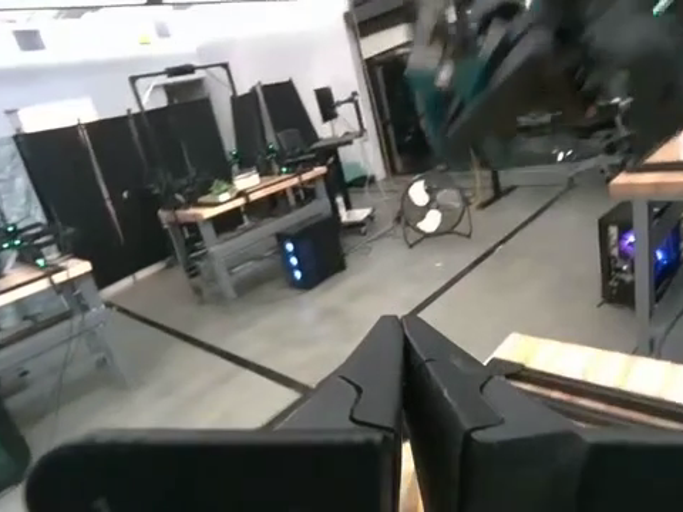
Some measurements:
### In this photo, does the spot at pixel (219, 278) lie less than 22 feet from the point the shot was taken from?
yes

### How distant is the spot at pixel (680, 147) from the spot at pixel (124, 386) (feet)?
10

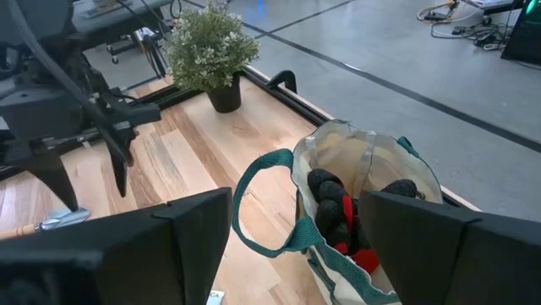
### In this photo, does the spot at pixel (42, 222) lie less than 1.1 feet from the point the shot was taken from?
no

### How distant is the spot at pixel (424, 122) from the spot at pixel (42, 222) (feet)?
7

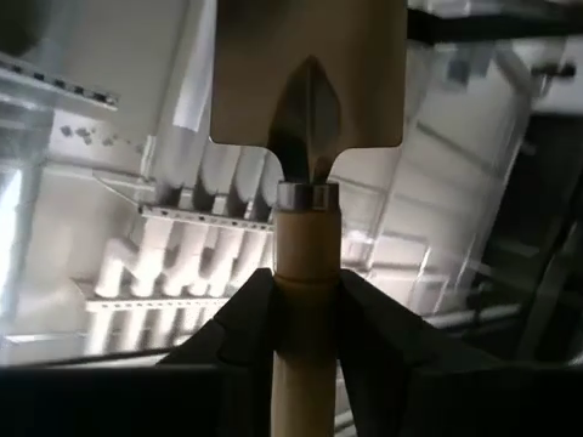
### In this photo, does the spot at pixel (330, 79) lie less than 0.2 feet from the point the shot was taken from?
no

